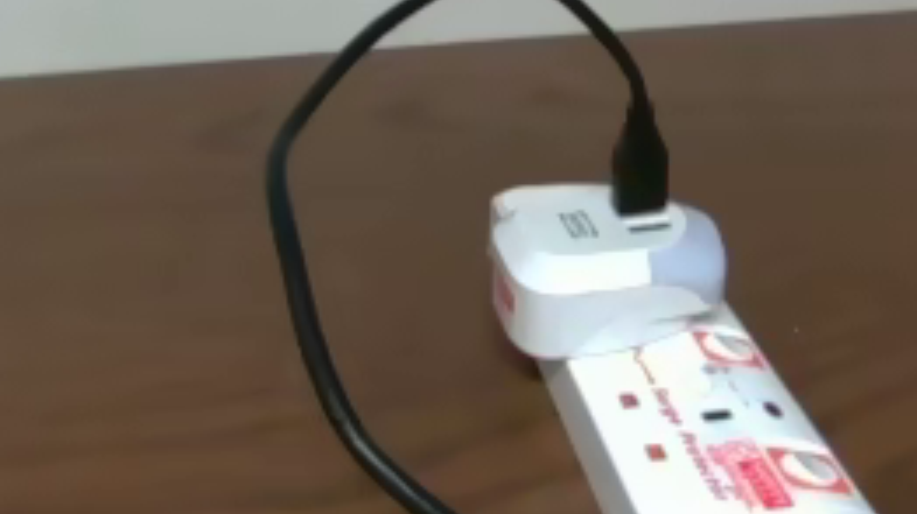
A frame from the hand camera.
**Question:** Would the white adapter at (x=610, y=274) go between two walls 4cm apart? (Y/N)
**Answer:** N

